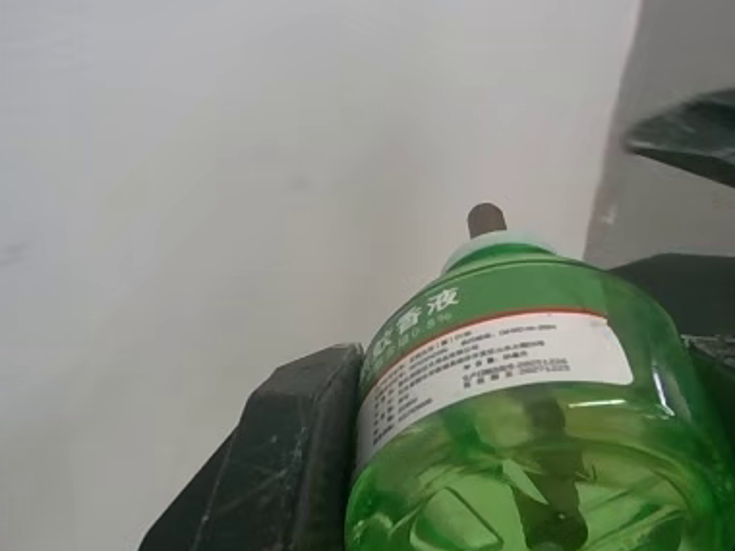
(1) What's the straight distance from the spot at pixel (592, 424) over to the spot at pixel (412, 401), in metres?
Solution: 0.017 metres
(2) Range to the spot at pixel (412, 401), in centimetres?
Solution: 7.5 centimetres
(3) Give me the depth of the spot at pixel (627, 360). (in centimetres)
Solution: 7.2 centimetres
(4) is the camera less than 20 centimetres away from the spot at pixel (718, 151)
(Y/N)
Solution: Y
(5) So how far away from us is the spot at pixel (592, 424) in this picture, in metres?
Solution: 0.068 metres
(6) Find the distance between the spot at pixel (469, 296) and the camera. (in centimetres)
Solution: 8.4 centimetres
